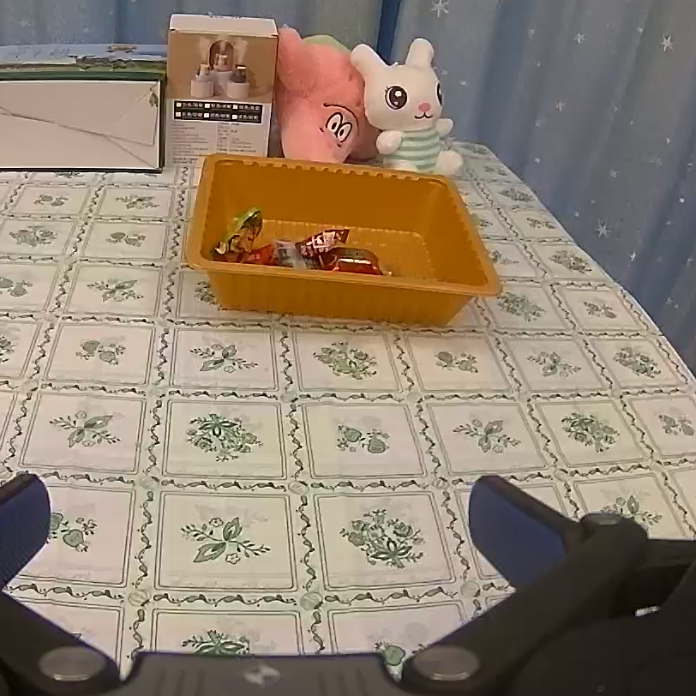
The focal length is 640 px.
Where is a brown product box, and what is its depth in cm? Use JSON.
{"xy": [222, 59], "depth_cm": 72.5}
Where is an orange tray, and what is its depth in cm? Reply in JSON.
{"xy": [417, 225], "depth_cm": 69.3}
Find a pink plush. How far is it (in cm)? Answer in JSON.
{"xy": [321, 121], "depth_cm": 77.9}
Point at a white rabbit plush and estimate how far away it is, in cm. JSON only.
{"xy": [403, 98], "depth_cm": 74.7}
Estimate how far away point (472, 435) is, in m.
0.47
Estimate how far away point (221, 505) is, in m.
0.41
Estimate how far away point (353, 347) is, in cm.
54.4
